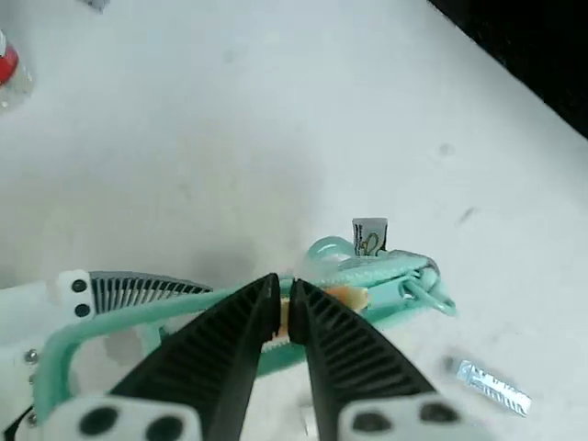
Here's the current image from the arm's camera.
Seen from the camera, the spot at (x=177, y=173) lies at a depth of 344 mm.
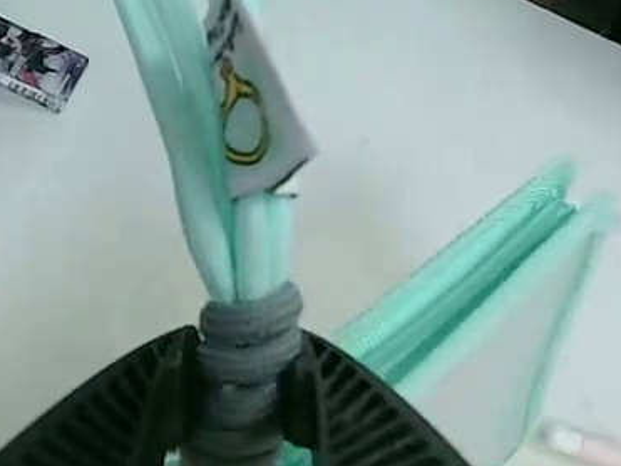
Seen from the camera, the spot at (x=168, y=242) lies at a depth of 433 mm.
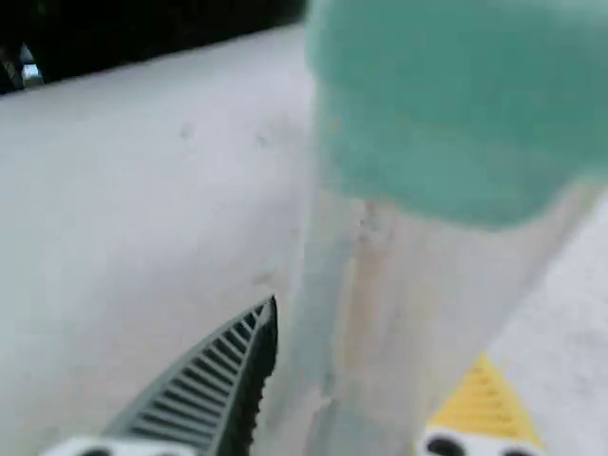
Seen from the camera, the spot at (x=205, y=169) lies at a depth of 321 mm.
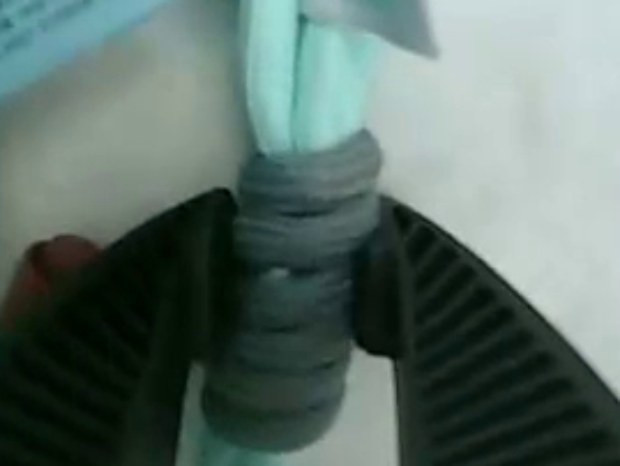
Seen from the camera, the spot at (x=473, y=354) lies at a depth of 109 mm.
